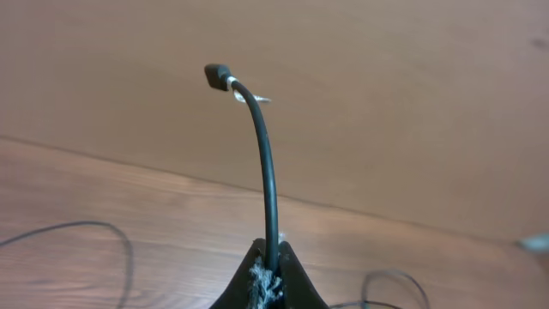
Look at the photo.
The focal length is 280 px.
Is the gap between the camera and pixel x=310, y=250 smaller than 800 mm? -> yep
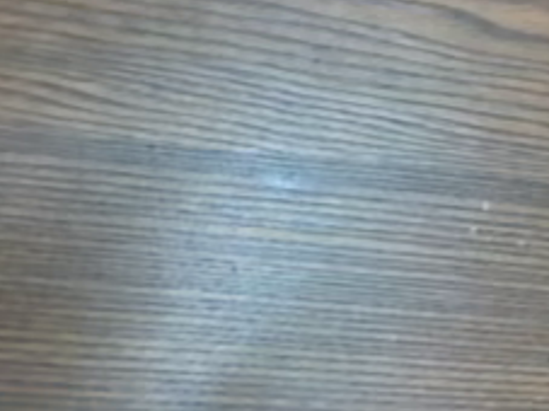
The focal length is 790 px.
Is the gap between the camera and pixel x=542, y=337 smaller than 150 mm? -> nope
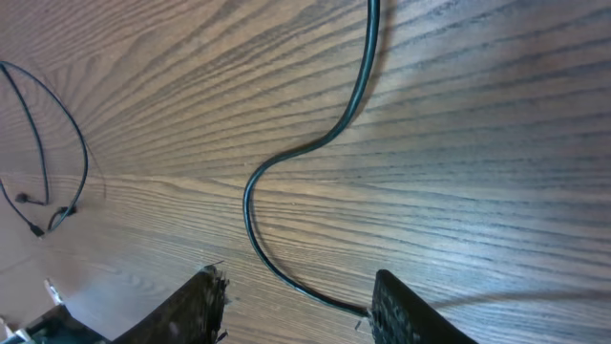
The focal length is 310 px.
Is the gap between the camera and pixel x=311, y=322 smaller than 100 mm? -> nope
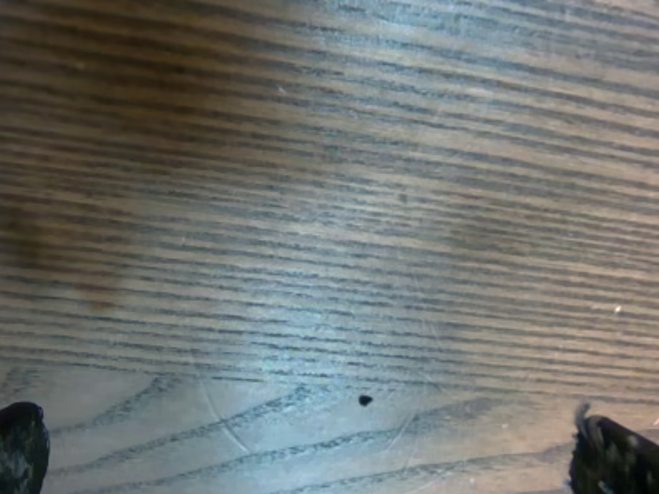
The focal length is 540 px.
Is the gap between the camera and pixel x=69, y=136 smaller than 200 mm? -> yep
